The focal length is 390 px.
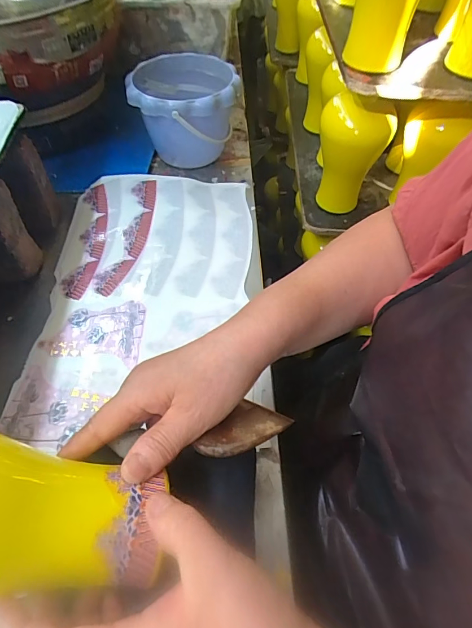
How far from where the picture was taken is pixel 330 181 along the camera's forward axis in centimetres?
62.2

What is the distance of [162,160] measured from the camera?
623mm

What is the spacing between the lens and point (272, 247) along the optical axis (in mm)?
1286

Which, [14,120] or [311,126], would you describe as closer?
[14,120]

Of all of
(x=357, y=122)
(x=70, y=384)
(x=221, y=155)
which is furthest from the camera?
(x=221, y=155)

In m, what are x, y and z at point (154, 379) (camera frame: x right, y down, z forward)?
(-0.053, 0.042, 0.250)

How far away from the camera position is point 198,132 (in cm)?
53.7

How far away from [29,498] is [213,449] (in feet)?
0.343

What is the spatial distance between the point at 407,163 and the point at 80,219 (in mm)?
499

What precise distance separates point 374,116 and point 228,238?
258 millimetres

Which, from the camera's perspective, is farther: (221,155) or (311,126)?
(311,126)

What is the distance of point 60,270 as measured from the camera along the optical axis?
48.6 cm

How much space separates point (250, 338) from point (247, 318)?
19 millimetres

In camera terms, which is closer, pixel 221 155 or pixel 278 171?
pixel 221 155

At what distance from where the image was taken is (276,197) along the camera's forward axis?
1.279m

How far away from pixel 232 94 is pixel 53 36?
0.226 meters

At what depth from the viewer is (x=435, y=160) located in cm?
58.5

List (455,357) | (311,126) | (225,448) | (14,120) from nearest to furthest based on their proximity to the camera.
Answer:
(455,357)
(225,448)
(14,120)
(311,126)

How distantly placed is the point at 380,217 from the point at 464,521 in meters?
0.266

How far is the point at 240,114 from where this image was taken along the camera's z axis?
724 mm

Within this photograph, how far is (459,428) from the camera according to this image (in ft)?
0.636

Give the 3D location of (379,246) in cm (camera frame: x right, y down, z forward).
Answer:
(12.3, -5.8, 33.4)

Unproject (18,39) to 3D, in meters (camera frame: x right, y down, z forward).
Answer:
(-0.246, -0.312, 0.440)
